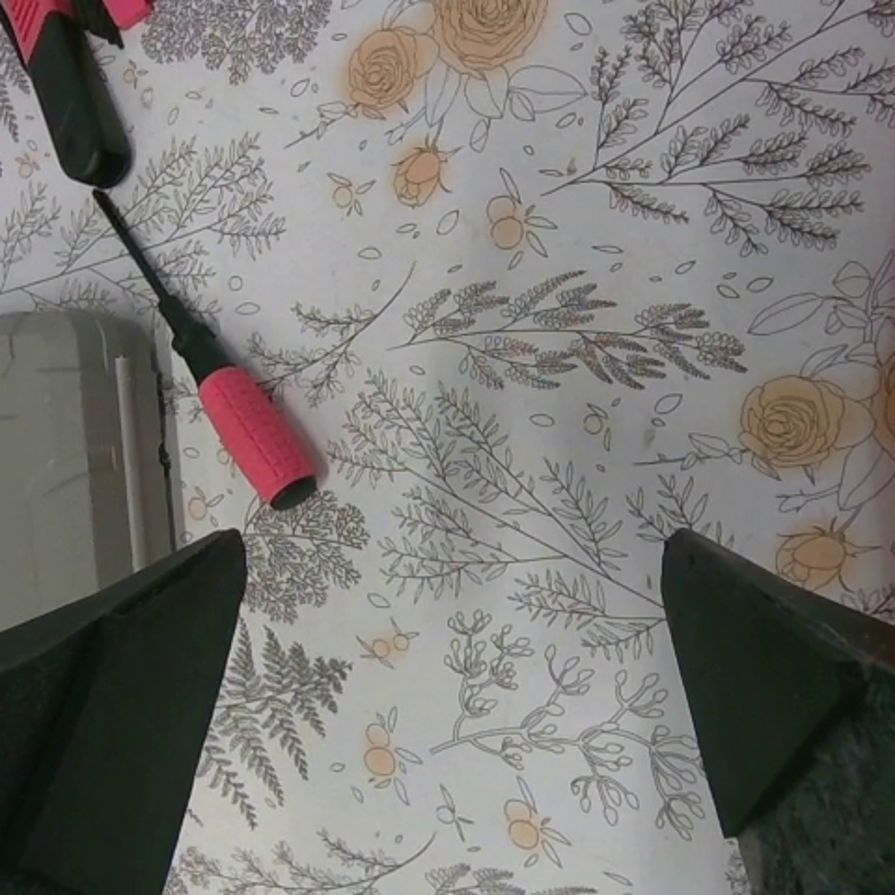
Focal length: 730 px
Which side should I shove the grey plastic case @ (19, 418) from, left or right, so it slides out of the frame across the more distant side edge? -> left
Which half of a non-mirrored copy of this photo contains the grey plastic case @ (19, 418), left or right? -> left
